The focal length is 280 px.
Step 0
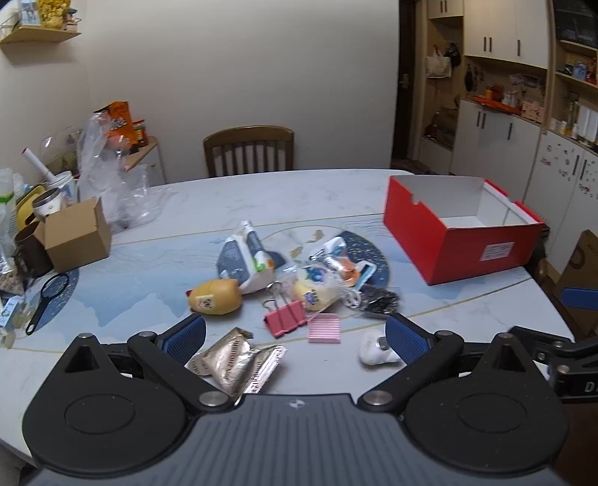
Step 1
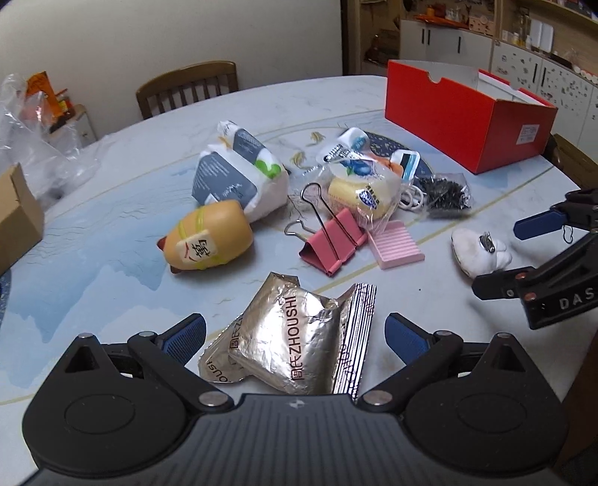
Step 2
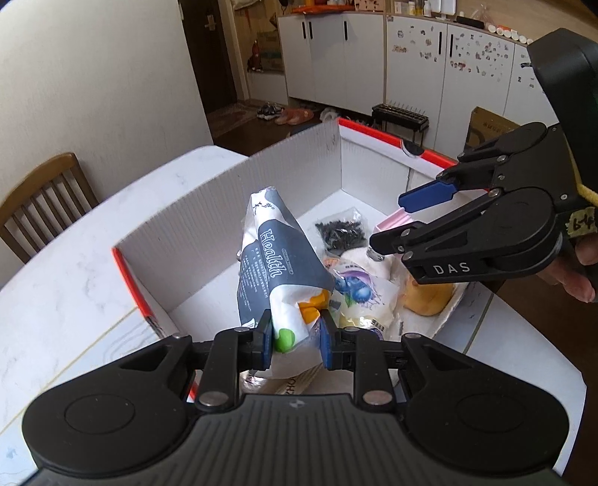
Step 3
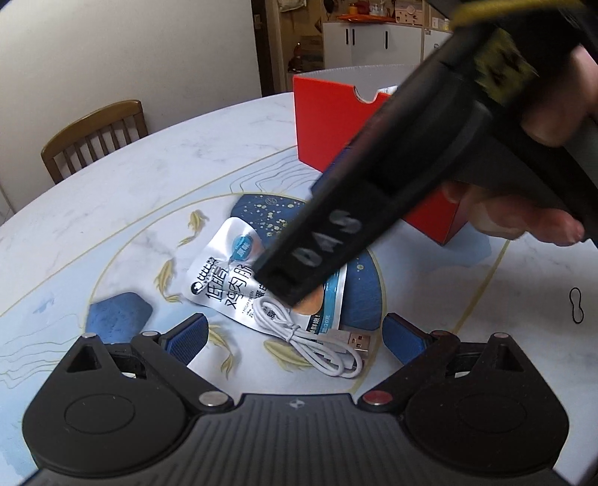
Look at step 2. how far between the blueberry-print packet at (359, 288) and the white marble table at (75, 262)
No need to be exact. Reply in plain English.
The blueberry-print packet at (359, 288) and the white marble table at (75, 262) sit about 17 in from each other.
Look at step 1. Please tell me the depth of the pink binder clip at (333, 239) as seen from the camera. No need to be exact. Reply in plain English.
The pink binder clip at (333, 239) appears at a camera distance of 9 in.
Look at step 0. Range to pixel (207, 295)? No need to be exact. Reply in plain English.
Measured from the camera, pixel (207, 295) is 14 in away.
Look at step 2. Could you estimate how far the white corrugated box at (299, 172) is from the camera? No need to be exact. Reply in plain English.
Looking through the camera, the white corrugated box at (299, 172) is about 12 in away.
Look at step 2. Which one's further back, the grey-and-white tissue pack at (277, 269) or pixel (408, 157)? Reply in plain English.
Depth comparison of the grey-and-white tissue pack at (277, 269) and pixel (408, 157): the farther is pixel (408, 157).
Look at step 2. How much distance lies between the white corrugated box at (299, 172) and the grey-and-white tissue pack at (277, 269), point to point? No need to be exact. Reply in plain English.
The 3D distance between the white corrugated box at (299, 172) and the grey-and-white tissue pack at (277, 269) comes to 8 in.
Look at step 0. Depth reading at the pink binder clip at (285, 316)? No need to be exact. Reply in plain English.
The distance from the camera to the pink binder clip at (285, 316) is 14 in.
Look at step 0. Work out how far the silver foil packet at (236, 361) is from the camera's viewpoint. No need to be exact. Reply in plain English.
The range from the camera to the silver foil packet at (236, 361) is 11 in.
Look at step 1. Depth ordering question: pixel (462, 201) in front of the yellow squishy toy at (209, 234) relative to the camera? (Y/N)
N
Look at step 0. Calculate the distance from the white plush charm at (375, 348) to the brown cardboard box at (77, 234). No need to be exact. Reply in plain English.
Measured point to point, the white plush charm at (375, 348) and the brown cardboard box at (77, 234) are 22 in apart.
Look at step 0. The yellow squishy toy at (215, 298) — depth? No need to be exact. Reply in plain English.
As far as I can tell, the yellow squishy toy at (215, 298) is 14 in from the camera.
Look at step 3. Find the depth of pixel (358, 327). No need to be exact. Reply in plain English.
Pixel (358, 327) has a depth from the camera of 7 in.
